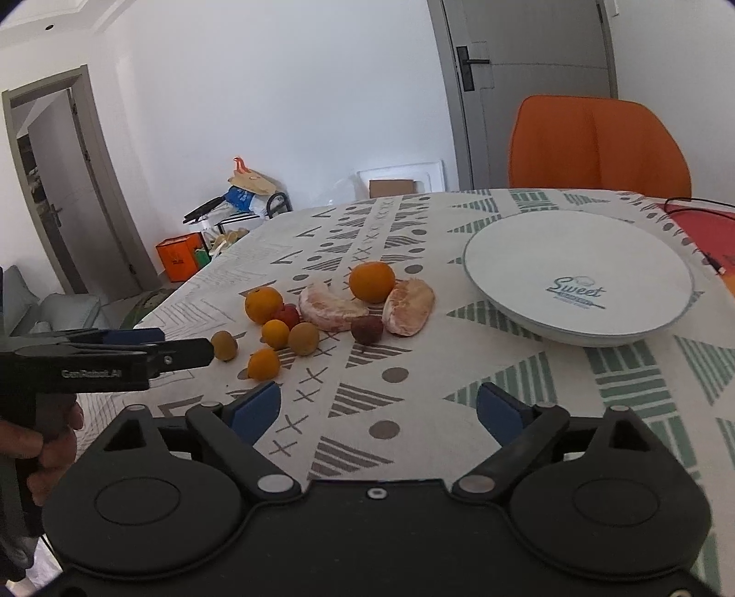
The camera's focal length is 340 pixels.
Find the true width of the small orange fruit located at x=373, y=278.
approx. 4.2 cm

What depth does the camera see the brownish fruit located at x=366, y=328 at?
approx. 26.1 cm

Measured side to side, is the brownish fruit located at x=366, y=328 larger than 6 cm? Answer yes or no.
no

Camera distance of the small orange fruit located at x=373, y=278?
approx. 29.9 cm

